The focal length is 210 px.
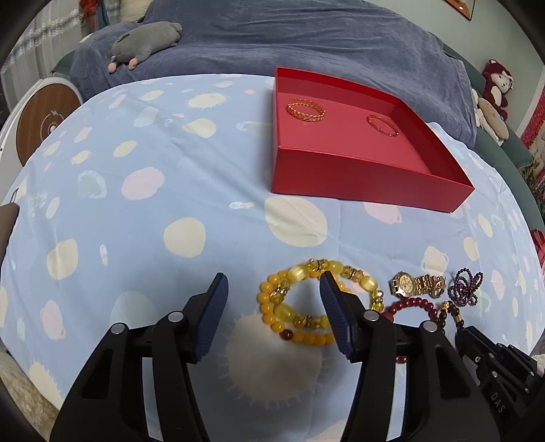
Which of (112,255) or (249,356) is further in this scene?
(112,255)

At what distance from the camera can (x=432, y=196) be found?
0.575ft

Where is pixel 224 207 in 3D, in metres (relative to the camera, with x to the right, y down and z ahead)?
(-0.039, -0.011, 0.166)

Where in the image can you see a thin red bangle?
(382,125)

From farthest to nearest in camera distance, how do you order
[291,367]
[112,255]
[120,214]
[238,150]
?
1. [238,150]
2. [120,214]
3. [112,255]
4. [291,367]

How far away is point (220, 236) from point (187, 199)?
4.7 cm

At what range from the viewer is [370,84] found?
2.223 ft

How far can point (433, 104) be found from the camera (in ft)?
2.29

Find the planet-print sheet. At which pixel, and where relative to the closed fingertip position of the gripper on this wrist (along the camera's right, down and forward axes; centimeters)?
[136, 204], offset (-12.1, -4.9, 2.7)

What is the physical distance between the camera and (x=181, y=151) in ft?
0.66

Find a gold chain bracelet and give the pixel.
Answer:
(305, 109)

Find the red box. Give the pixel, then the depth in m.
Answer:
(340, 170), 0.154 m

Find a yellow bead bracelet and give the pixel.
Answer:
[272, 306]

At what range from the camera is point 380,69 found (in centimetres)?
79.4

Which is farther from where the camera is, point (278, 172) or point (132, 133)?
point (132, 133)

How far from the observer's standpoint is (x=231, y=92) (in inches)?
11.86

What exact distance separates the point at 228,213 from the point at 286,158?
0.06 meters

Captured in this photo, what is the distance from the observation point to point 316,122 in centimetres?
26.2

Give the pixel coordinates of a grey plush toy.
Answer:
(146,43)

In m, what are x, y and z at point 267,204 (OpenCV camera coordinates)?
(-0.004, -0.014, 0.172)

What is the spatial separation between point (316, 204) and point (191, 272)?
0.12 metres

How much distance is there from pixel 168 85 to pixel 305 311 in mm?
455

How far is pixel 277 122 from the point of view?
162 mm
